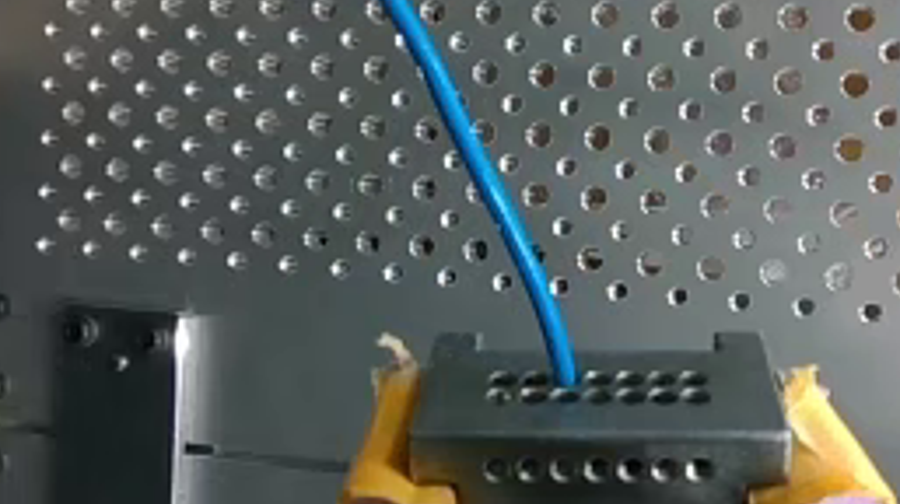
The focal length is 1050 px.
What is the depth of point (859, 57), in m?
0.325
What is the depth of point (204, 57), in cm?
37.9
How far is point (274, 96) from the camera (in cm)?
37.3
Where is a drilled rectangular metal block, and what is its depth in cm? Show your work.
Location: (649, 442)
Edge pixels: (414, 428), (785, 424)
Size in the image = √((785 - 414)² + (428 - 424)²) = 371 px
True size ≈ 4.0 cm
Distance = focal length × true size / size in the image = 1050 × 4.0 / 371 = 11.3 cm
